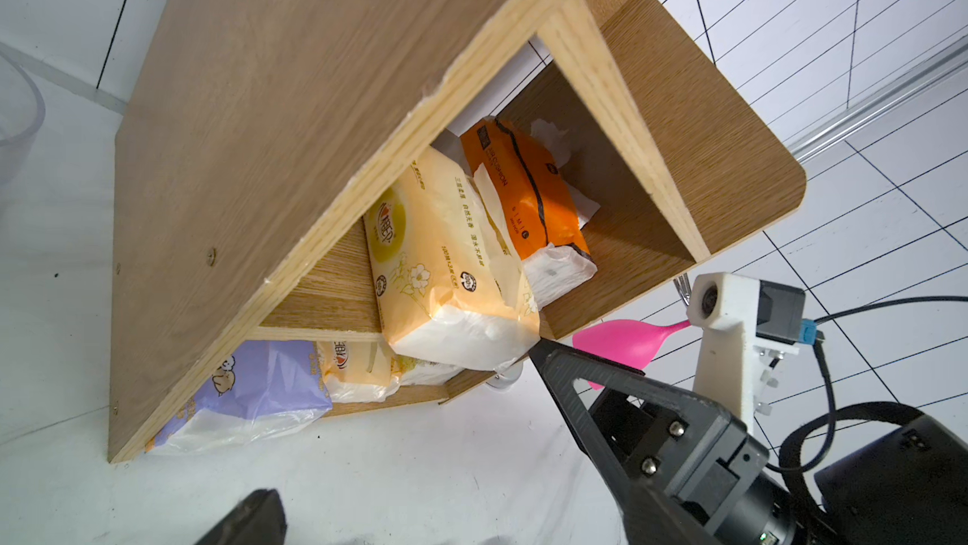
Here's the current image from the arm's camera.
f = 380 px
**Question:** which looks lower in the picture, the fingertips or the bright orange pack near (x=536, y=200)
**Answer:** The fingertips are lower in the picture.

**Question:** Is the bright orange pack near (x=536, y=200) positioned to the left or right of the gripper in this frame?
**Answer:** I'd say right.

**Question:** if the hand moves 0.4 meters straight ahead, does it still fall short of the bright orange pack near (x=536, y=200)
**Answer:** no

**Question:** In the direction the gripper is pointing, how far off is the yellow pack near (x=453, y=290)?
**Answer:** Approximately 9.6 centimeters.

